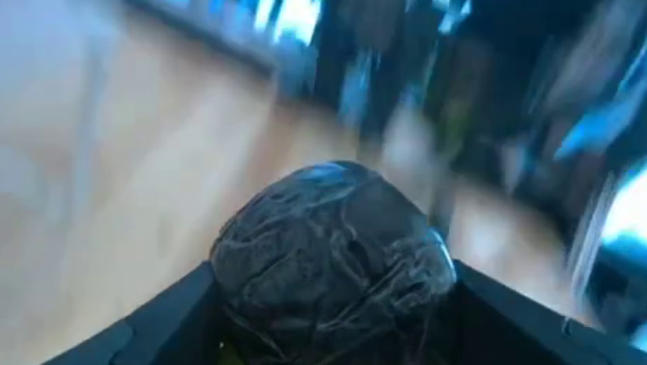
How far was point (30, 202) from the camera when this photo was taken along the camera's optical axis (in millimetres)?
279

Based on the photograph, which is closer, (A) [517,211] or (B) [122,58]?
(B) [122,58]

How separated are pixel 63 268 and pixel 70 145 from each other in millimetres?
123

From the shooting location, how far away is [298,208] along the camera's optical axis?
9.1cm

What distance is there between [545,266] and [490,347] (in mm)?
536

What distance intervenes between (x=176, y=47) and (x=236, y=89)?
3.84 inches

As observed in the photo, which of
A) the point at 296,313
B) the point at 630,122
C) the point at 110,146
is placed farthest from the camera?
the point at 630,122

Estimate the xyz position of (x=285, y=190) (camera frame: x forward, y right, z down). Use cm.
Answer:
(9.7, -0.8, 0.2)

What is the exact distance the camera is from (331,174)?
9.9 cm

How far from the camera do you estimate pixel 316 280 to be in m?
0.08

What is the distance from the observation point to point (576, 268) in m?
0.56

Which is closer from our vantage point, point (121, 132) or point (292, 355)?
point (292, 355)

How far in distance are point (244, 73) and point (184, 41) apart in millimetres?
86

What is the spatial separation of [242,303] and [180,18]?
59.0cm

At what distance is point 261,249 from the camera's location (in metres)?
0.09

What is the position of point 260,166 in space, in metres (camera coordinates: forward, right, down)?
(0.439, -0.062, -0.015)

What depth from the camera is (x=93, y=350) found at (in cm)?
6.0

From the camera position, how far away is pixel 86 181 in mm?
317

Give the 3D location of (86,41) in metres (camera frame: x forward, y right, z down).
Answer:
(0.471, -0.252, -0.149)

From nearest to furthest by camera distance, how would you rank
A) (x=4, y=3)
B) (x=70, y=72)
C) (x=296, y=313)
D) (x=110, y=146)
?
(x=296, y=313) < (x=110, y=146) < (x=70, y=72) < (x=4, y=3)

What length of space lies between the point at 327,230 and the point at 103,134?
34.1cm

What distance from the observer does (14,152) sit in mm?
307

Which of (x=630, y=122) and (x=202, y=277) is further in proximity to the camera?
(x=630, y=122)
